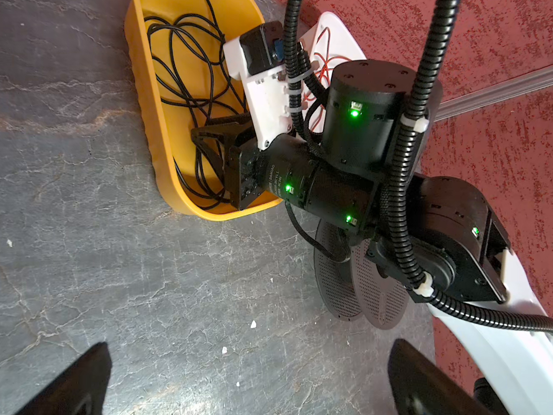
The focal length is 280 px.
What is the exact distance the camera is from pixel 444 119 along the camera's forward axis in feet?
2.848

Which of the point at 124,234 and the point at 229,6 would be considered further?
the point at 229,6

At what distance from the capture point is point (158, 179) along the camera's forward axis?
0.912ft

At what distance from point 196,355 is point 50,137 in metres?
0.248

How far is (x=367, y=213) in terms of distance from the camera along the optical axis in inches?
9.08

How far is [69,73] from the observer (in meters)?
0.240

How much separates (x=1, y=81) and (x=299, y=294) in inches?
15.91

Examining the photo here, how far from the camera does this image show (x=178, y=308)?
11.67 inches

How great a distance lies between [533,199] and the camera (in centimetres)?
71.8

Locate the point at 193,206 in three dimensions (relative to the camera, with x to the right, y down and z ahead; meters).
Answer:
(-0.078, -0.001, 0.259)

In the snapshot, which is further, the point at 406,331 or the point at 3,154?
the point at 406,331

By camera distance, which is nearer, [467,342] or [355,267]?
[467,342]

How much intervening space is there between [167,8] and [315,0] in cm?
30.0

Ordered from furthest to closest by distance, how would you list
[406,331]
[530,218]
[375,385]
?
[530,218], [406,331], [375,385]

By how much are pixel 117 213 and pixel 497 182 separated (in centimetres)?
87.2

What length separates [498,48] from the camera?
2.067 ft

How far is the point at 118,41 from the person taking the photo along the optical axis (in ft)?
0.897

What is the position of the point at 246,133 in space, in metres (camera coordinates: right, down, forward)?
(-0.029, -0.065, 0.263)

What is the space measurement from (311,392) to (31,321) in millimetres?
367

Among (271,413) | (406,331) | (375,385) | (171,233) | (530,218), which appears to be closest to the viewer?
(171,233)

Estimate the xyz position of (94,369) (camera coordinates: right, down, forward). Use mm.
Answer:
(-55, 45, 81)

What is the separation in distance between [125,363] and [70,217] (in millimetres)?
135

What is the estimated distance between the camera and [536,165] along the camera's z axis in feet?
2.364
